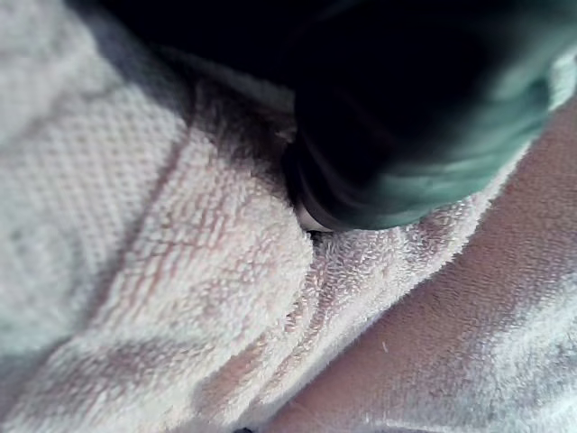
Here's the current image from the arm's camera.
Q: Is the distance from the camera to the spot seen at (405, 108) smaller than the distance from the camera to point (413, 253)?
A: Yes.
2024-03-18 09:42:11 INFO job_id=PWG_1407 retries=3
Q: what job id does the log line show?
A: the job id is PWG_1407.
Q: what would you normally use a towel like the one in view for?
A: drying things off
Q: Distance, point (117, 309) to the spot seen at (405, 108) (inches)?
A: 3.2
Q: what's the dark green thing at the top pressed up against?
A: a pale pinkish towel
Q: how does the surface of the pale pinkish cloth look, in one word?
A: fuzzy
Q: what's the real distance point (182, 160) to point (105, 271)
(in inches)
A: 1.3
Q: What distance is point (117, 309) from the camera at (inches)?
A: 2.8
